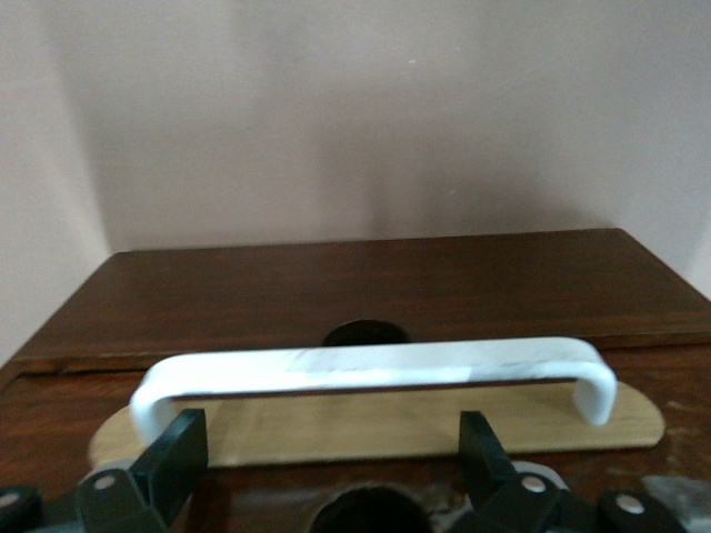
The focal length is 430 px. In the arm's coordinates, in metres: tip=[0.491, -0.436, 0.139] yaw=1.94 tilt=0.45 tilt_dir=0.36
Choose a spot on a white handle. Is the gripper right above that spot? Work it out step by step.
White handle: pixel (553, 358)
Where the gripper would land: (332, 433)
Offset right in the picture ≈ 0.074 m
Offset up in the picture ≈ 0.042 m
Picture right, in the arm's axes = (cos(yaw), sin(yaw)) = (cos(1.94), sin(1.94)) = (-0.361, 0.933)
Picture up, in the arm's axes = (-sin(yaw), cos(yaw)) = (-0.933, -0.361)
Move = offset right * picture right + offset up * picture up = 0.074 * (-0.361, 0.933) + 0.042 * (-0.933, -0.361) = (-0.066, 0.054) m
Goal = tip + move = (0.491, -0.436) + (-0.066, 0.054) = (0.425, -0.382) m
Distance to move = sqrt((-0.066)^2 + 0.054^2) = 0.085 m
Lined up (within 0.02 m)? 0.085 >= 0.02, so no
